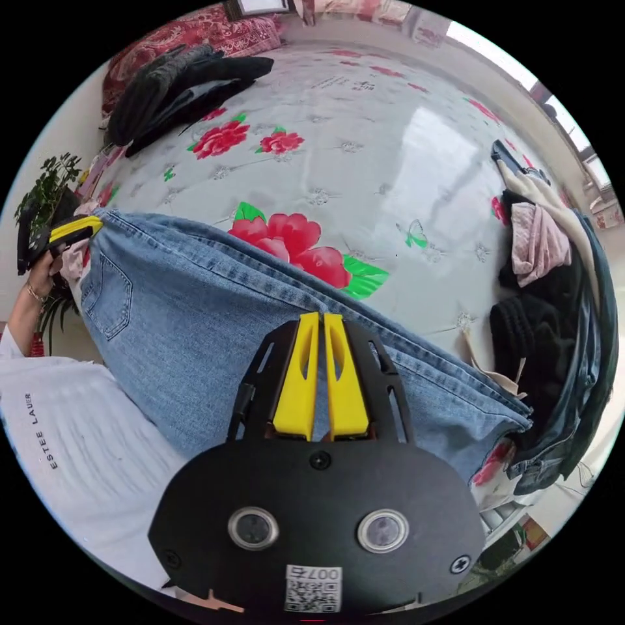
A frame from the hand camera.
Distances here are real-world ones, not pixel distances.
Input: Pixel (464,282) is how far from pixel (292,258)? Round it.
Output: 28cm.
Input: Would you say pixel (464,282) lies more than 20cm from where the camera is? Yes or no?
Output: Yes.
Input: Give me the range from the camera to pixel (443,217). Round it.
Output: 25cm.
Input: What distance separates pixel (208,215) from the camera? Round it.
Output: 26cm.
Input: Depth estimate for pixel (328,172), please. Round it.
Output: 26cm.
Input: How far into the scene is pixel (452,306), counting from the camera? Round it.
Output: 24cm.
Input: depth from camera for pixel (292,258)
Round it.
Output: 25cm.
